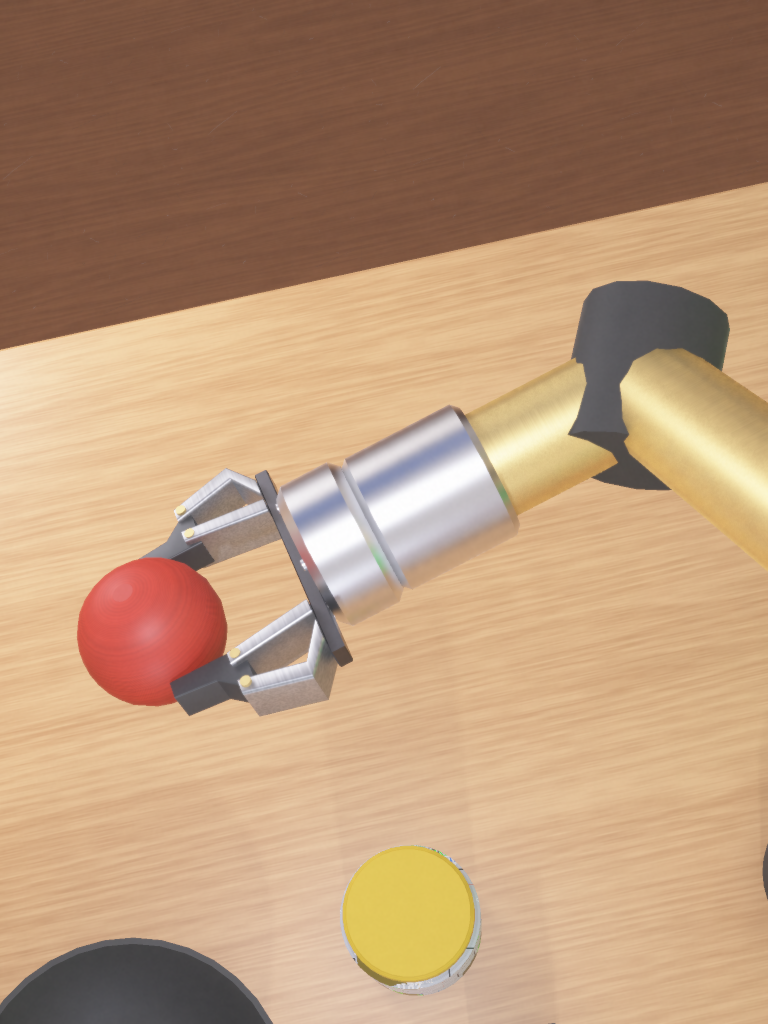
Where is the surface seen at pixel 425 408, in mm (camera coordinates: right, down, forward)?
(23, -59, 961)

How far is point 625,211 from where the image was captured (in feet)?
6.569

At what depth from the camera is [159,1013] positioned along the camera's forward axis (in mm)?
857

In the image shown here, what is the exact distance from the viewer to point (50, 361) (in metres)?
0.984

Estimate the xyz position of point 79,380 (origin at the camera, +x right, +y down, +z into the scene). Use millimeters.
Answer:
(-176, -76, 979)

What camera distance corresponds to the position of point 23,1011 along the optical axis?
32.84 inches

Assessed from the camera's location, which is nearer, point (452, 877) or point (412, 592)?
point (452, 877)

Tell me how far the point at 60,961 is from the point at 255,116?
1.430 meters

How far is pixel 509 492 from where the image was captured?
67.4 cm

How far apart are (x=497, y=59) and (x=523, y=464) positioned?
1.507 meters

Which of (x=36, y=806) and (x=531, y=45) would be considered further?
(x=531, y=45)

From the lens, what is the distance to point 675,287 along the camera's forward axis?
673mm

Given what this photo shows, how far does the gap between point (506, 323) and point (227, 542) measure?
0.317m

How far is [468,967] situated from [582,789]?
0.111m

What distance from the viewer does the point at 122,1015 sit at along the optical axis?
85.8 centimetres

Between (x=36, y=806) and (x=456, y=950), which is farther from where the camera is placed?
(x=36, y=806)

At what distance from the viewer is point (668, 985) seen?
0.854 meters

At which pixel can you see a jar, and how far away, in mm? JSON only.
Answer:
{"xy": [411, 920], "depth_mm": 779}
